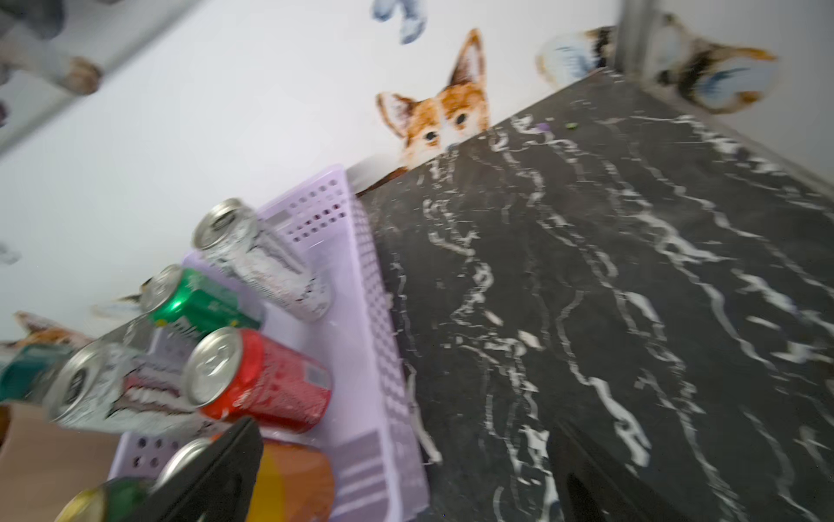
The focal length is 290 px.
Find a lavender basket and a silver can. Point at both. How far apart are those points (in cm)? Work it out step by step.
Lavender basket: pixel (363, 433), depth ≈ 26.4 cm
Silver can: pixel (236, 242), depth ≈ 24.9 cm
Gap across the image ≈ 19.3 cm
Depth gap = 26.4 - 24.9 = 1.5 cm
Total distance = sqrt(gap across the image^2 + depth gap^2) = sqrt(19.3^2 + 1.5^2) = 19.4 cm
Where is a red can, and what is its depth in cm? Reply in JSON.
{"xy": [244, 376], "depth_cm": 20.9}
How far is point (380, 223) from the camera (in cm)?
39.9
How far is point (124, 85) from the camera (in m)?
0.322
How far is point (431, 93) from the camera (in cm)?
38.7
